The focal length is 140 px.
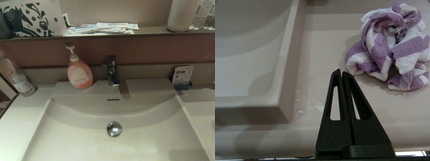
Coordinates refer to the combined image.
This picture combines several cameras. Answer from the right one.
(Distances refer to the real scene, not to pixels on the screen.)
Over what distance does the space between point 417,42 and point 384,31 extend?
0.055m

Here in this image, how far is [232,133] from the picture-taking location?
0.723 ft

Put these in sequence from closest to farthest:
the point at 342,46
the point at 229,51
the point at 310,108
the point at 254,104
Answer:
the point at 254,104 < the point at 310,108 < the point at 342,46 < the point at 229,51

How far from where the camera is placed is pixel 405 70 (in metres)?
0.208

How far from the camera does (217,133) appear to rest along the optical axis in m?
0.222

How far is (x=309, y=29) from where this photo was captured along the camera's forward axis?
0.353m

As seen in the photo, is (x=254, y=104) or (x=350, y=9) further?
(x=350, y=9)

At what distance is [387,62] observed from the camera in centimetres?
21.8

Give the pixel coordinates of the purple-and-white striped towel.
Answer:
[389,46]

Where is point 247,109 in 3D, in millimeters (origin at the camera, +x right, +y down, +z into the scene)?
(-94, 37, 188)

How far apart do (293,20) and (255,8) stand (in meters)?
0.172

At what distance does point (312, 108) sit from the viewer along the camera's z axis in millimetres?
236

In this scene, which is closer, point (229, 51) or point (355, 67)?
point (355, 67)

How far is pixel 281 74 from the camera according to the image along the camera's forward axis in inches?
8.61

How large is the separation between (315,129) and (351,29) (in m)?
0.245

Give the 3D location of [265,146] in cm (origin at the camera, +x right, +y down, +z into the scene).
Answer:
(-7.9, 9.3, 20.8)

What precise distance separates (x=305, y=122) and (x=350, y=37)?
215 millimetres

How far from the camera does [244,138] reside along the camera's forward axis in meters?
0.215
